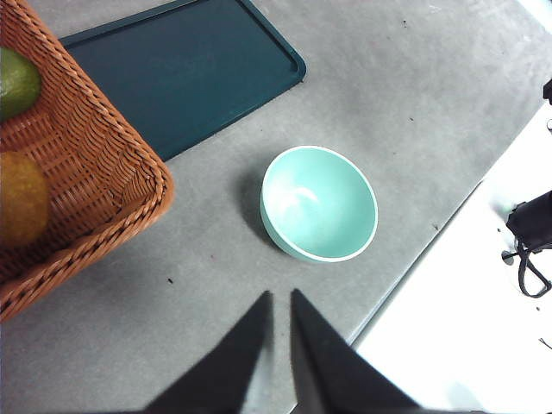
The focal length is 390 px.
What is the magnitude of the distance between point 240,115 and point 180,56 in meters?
0.10

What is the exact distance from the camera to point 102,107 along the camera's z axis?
1.042 ft

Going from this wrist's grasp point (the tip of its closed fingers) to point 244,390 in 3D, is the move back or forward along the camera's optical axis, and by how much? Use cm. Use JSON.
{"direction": "back", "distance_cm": 4.8}

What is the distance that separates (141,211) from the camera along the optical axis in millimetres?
295

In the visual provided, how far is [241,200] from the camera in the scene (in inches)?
15.86

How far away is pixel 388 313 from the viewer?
412 mm

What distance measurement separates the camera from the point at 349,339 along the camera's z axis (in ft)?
1.26

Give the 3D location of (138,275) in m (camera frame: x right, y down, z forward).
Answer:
(-0.124, 0.058, 0.337)

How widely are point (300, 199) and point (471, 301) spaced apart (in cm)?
23.3

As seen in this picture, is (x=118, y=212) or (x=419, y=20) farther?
(x=419, y=20)

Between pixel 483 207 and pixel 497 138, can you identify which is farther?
pixel 497 138

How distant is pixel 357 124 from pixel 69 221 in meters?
0.35

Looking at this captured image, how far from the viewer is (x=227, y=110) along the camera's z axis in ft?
1.43

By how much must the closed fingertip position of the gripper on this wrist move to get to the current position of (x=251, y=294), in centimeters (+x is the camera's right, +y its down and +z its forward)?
(-3.0, 5.2, 24.4)

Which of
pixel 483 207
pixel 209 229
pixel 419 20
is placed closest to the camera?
pixel 209 229

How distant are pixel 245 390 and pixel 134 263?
291 millimetres

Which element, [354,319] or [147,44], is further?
[147,44]

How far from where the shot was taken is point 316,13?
565mm

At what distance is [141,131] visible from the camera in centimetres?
38.9

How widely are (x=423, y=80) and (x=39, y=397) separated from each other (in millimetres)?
595

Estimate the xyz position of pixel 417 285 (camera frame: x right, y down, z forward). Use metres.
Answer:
(0.151, 0.088, 0.440)

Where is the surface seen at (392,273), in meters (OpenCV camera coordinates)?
(0.122, 0.074, 0.434)

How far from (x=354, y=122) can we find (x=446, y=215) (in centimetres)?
16.6

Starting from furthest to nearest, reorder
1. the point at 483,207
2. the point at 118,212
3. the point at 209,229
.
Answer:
the point at 483,207 > the point at 209,229 > the point at 118,212

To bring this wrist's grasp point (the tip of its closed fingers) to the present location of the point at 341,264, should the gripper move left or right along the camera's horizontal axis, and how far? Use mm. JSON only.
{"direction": "right", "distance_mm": 61}

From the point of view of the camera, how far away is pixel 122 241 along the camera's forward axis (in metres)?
0.28

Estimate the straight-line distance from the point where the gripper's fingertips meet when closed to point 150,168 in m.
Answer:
0.23
